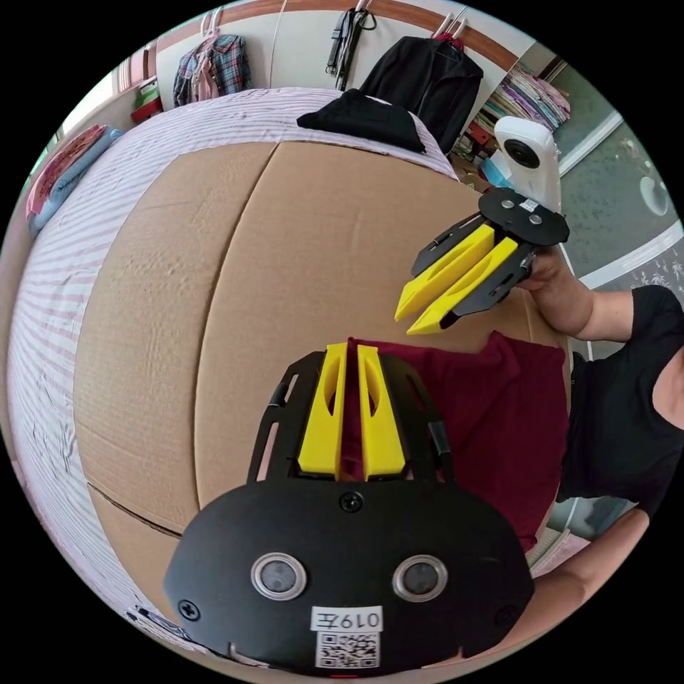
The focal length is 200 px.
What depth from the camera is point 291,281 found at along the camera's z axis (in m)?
0.274

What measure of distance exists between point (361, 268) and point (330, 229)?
0.293ft

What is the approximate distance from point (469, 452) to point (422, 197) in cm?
52.3

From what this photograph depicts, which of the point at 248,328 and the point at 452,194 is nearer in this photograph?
the point at 248,328

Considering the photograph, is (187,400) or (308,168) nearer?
(187,400)

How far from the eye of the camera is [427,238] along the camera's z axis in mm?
339

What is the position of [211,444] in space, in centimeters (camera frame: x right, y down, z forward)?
(-17.7, 13.0, 21.1)

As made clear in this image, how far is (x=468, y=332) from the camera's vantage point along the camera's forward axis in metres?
0.313

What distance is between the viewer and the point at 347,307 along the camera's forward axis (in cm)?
28.1

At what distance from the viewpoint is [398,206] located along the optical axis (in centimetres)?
34.3

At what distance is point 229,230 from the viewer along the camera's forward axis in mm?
271

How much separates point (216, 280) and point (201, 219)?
15.3 cm

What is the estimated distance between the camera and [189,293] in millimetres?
240

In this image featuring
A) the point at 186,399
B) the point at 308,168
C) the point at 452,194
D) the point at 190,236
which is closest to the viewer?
the point at 186,399

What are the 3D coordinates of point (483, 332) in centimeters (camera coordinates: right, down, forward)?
(25.6, -2.6, 32.0)

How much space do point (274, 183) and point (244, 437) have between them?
1.470ft

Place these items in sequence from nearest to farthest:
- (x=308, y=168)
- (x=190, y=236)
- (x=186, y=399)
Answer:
(x=186, y=399)
(x=190, y=236)
(x=308, y=168)

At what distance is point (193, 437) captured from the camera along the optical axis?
207mm

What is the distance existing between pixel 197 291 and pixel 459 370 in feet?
1.334

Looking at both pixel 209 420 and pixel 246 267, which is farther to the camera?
pixel 246 267

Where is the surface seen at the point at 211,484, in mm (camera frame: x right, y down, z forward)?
(-182, 188, 198)

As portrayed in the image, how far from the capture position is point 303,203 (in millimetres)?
306

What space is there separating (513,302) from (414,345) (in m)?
0.308
